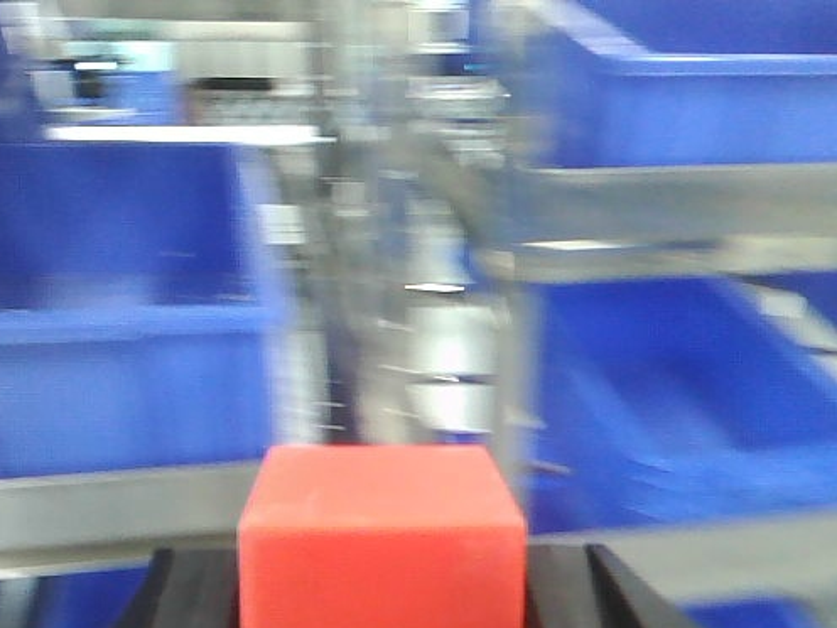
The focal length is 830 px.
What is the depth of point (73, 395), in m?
0.667
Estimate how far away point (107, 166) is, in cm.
103.5
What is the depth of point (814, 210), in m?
0.820
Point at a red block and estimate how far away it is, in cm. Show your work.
Location: (382, 576)
Edge pixels: (240, 613), (525, 613)
Apparent span = 525 - 240 = 285 px
Real span ~ 3.4 cm
Distance from the camera = focal length * real span / apparent span = 830 * 3.4 / 285 = 9.9 cm
